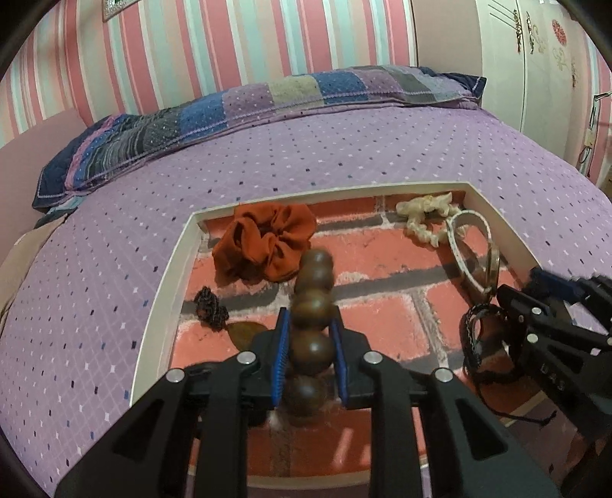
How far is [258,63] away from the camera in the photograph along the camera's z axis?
0.997 metres

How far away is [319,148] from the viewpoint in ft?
1.431

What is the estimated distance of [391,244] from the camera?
21.8 cm

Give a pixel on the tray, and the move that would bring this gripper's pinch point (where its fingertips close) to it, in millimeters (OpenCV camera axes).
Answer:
(164, 307), offset (-117, 11, 35)

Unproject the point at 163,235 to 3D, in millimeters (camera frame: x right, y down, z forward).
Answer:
(-201, -23, 286)

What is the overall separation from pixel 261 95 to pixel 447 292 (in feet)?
2.540

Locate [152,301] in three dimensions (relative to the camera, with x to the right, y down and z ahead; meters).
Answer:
(-0.160, 0.052, 0.202)

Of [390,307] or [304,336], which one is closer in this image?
[304,336]

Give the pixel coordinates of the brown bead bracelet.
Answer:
(314,295)

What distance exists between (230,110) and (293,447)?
32.52 inches

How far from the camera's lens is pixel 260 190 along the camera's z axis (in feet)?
1.053

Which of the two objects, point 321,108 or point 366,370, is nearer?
point 366,370

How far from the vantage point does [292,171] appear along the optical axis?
36.1 centimetres

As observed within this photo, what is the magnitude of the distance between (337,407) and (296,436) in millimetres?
33

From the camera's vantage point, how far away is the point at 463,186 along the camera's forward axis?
234mm

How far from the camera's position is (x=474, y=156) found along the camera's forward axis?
35.4 centimetres

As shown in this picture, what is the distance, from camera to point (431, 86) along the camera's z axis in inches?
28.48

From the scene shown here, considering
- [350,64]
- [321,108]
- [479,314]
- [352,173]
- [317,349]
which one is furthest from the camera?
[350,64]

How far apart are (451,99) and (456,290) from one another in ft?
3.256
